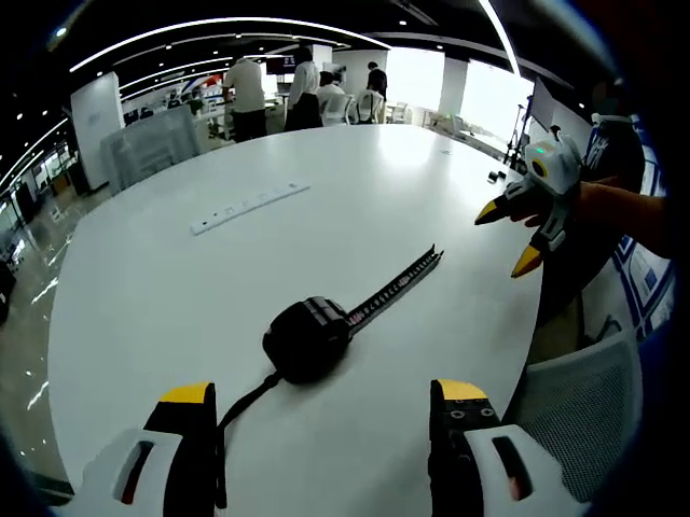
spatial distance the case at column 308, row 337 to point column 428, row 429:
16.7 cm
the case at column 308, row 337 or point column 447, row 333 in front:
the case at column 308, row 337
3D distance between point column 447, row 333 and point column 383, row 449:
16.9 cm
